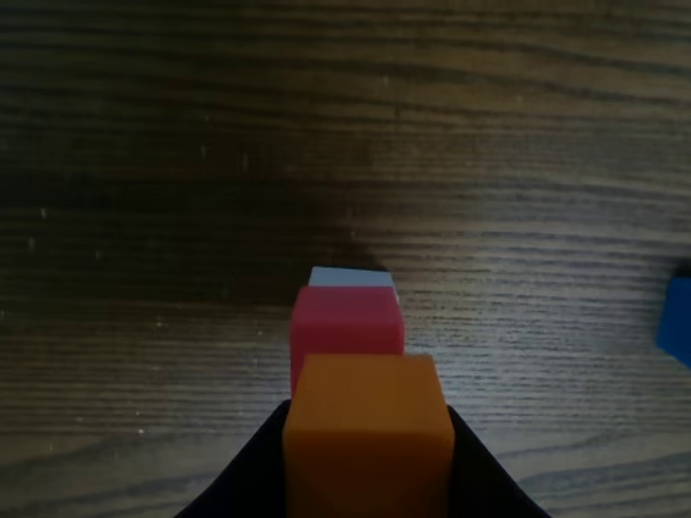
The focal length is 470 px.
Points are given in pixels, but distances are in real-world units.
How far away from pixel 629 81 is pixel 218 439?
18.2 cm

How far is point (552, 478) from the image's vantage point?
174 millimetres

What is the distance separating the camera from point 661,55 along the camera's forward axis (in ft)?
0.459

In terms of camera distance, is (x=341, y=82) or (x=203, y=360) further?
(x=203, y=360)

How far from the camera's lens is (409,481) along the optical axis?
69mm

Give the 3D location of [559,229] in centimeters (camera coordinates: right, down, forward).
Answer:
(7.1, -1.0, 15.2)

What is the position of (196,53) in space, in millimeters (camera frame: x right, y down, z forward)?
(-44, -61, 140)

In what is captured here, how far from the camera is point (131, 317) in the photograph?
158mm

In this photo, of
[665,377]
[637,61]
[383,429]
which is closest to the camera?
[383,429]

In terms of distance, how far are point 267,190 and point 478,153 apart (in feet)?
0.223

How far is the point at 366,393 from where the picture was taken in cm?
7.5

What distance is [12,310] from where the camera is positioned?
0.516 feet

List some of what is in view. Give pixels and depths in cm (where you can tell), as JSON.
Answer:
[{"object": "white cube", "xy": [349, 276]}, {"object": "orange cube", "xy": [367, 423], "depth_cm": 6.9}, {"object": "red cube", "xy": [347, 320], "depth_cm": 10.3}]

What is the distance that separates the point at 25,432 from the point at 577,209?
206 millimetres

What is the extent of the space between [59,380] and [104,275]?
0.042 metres

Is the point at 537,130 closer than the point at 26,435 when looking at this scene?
Yes

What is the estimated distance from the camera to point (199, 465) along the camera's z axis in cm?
17.1

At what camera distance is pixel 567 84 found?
14.2cm
